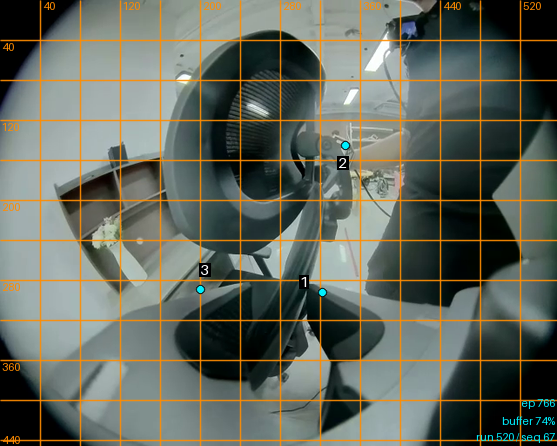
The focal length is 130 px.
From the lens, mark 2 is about 0.361 m away.
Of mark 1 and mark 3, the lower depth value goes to mark 1.
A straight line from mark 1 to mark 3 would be 1.241 m long.
